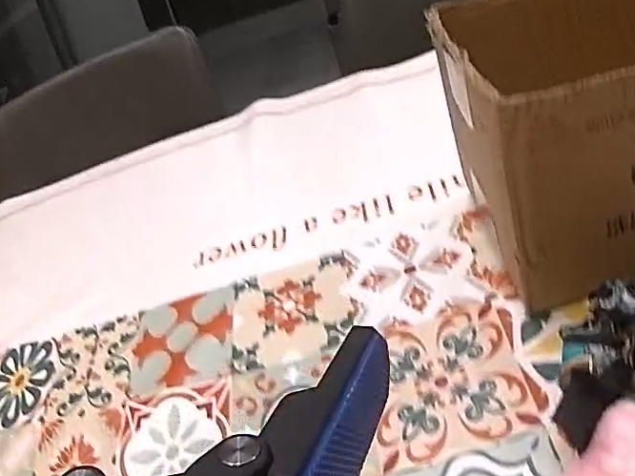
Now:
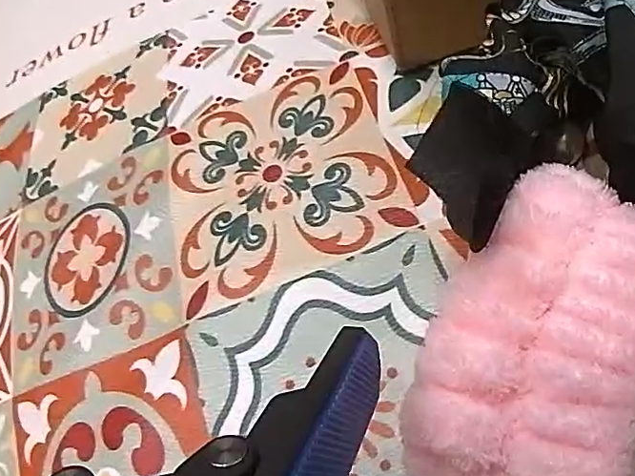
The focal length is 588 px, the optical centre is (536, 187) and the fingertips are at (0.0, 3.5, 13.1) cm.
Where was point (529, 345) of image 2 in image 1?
out of view
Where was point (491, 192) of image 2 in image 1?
[589, 422]
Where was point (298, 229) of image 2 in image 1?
[461, 422]
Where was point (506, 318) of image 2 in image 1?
out of view
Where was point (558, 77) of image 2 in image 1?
[632, 342]
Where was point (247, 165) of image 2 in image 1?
[422, 374]
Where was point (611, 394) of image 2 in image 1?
out of view
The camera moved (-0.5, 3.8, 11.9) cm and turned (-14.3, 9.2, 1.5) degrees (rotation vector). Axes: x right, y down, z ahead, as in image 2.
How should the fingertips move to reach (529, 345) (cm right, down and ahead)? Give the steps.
Same point in image 1: out of view, so can't triangulate
Estimated depth ≈ 12.4 cm
Right of the camera = (x - centre x) × depth / focal length = (529 - 536) × 12.4 / 588 = -0.1 cm
Down from the camera = (y - centre y) × depth / focal length = (345 - 187) × 12.4 / 588 = 3.3 cm
Offset = (right, down, depth) - fingertips = (-0.1, 3.3, 12.4) - (0.0, 3.5, 13.1) = (-0.1, -0.2, -0.7) cm
Would the fingertips close on that exact spot? yes
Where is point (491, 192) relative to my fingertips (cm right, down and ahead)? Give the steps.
Same point in image 1: (589, 422)
Lens distortion: too large to triangulate
Estimated depth ≈ 13.1 cm
Right of the camera = (x - centre x) × depth / focal length = (491 - 536) × 13.1 / 588 = -1.0 cm
Down from the camera = (y - centre y) × depth / focal length = (192 - 187) × 13.1 / 588 = 0.1 cm
Offset = (right, down, depth) - fingertips = (-1.0, 0.1, 13.1) - (0.0, 3.5, 13.1) = (-1.0, -3.4, 0.0) cm
Would the fingertips close on that exact spot? no
